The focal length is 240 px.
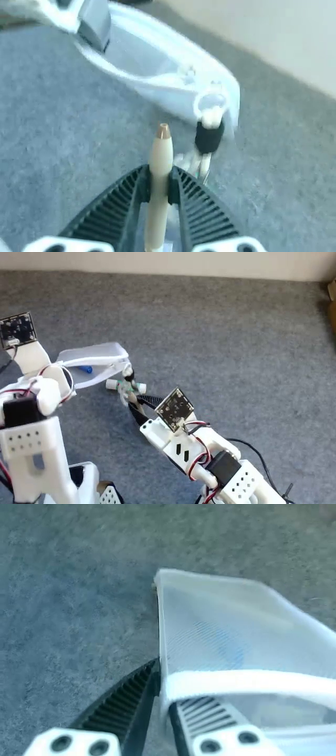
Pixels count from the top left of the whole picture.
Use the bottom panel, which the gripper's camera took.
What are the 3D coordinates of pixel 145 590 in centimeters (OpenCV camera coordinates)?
(-2.8, -4.8, 29.3)

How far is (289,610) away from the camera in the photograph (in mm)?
288

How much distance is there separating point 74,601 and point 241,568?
0.697ft

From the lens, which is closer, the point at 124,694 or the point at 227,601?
the point at 124,694

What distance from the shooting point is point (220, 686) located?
4.16 inches

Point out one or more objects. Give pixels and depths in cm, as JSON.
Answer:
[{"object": "pouch", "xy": [236, 630], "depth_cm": 25.8}]

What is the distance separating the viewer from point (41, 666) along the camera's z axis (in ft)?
0.87

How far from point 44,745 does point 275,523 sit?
36.5cm

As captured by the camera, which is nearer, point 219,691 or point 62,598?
point 219,691

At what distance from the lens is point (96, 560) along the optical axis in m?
0.30

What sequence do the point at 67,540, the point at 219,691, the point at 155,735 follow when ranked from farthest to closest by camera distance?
the point at 67,540 > the point at 155,735 > the point at 219,691

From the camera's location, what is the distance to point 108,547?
12.02 inches

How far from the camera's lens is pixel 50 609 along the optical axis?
28.1cm

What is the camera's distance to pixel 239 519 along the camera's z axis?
0.33 m

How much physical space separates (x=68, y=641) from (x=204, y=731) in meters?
0.23

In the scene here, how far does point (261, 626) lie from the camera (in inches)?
10.46

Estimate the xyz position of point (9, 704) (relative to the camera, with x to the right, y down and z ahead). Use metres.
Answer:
(-0.169, 0.080, 0.253)

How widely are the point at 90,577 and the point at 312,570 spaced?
0.29 meters
